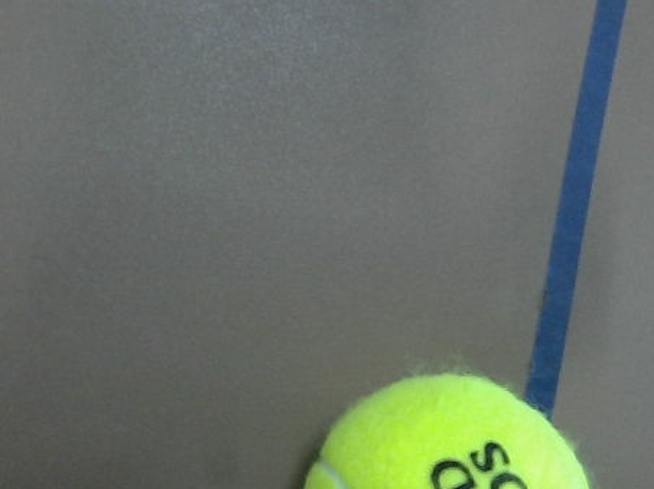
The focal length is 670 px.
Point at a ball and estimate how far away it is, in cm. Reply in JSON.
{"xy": [442, 478], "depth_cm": 13.1}
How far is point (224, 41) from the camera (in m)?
0.180
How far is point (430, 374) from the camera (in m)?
0.190
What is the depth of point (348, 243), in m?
0.186
